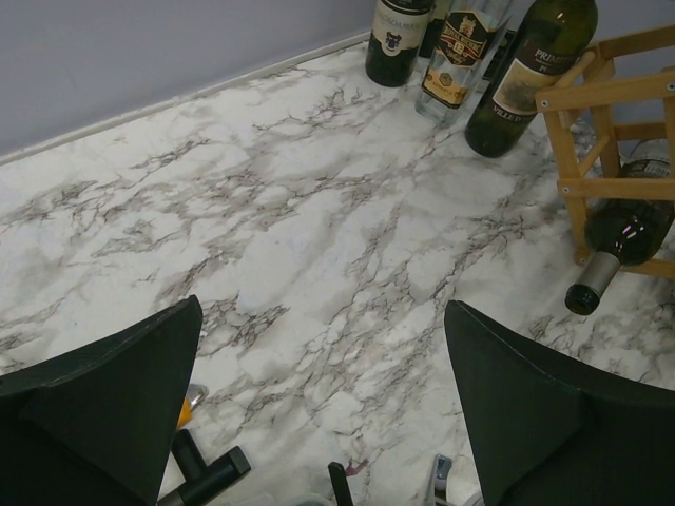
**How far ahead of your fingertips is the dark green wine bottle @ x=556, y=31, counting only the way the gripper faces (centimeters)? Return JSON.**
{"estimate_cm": 37}

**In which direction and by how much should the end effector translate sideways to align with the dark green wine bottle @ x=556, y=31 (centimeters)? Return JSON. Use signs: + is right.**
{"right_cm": 23}

